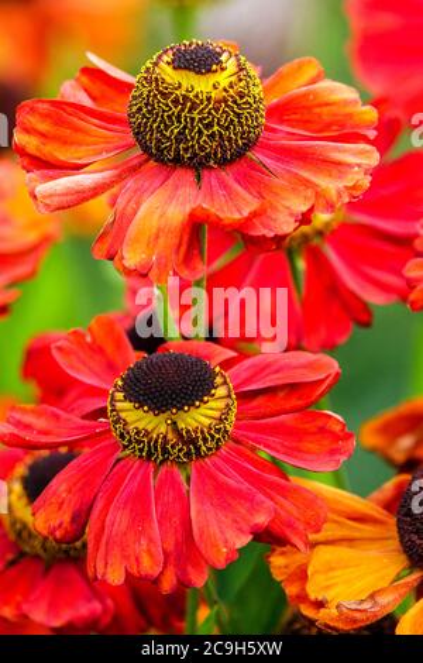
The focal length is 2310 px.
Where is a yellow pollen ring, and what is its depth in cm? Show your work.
Position in the image: (175, 425)
Endpoints: (113, 430), (234, 418)
Span in pixels = √((234 - 113)² + (430 - 418)²) = 122 px
Real span ≈ 1.9 cm
Distance = focal length × real span / span in pixels = 2310 × 1.9 / 122 = 36.0 cm
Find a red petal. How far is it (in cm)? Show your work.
Position in the image: (126, 525)
Endpoints: (120, 583), (131, 459)
Span in pixels = √((131 - 120)² + (583 - 459)²) = 124 px
Real span ≈ 1.9 cm
Distance = focal length × real span / span in pixels = 2310 × 1.9 / 124 = 35.4 cm
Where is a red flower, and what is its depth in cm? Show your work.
Position in the image: (196, 151)
Endpoints: (21, 162), (371, 134)
Span in pixels = √((371 - 21)² + (162 - 134)²) = 351 px
Real span ≈ 5.5 cm
Distance = focal length × real span / span in pixels = 2310 × 5.5 / 351 = 36.2 cm
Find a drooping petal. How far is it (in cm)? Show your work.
Position in the image: (176, 533)
Endpoints: (167, 466), (186, 586)
Span in pixels = √((186 - 167)² + (586 - 466)²) = 121 px
Real span ≈ 1.8 cm
Distance = focal length × real span / span in pixels = 2310 × 1.8 / 121 = 34.4 cm
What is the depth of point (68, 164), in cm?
36.9
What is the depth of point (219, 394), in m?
0.366
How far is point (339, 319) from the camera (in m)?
0.415
